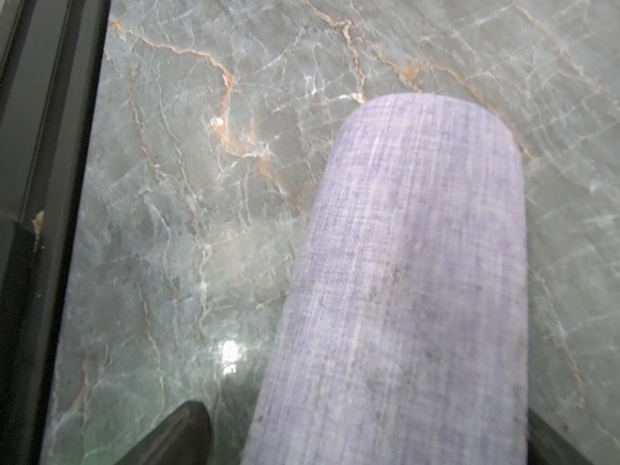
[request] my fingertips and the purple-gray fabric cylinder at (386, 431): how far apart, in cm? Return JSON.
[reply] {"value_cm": 3.0}
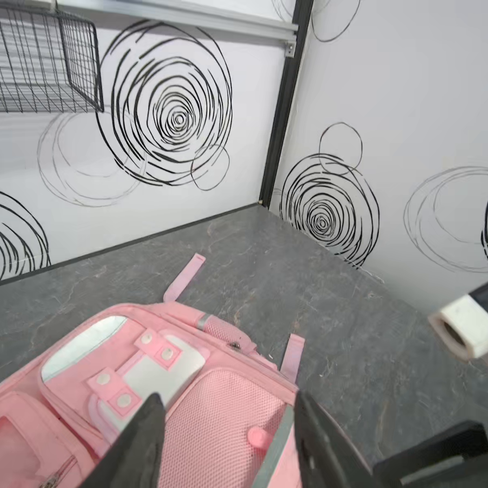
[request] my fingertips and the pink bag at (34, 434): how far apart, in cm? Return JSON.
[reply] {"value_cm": 26.4}
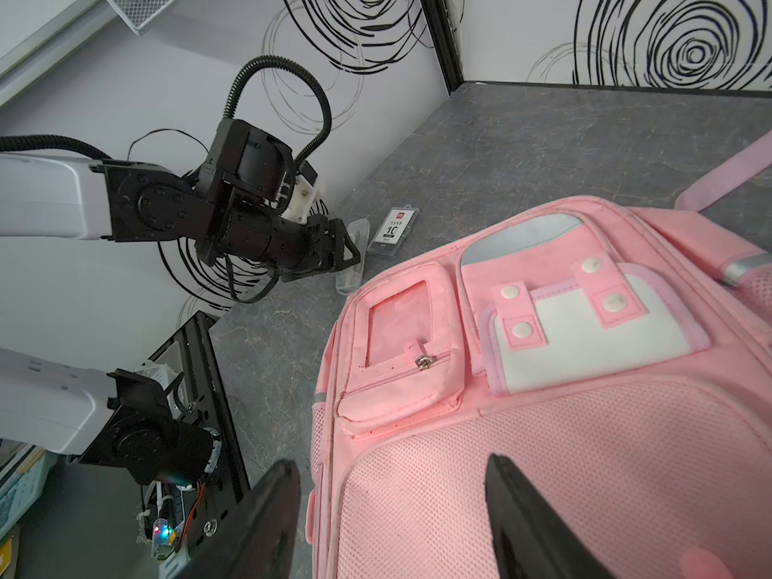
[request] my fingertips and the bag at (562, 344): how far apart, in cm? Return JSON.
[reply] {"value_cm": 16.1}
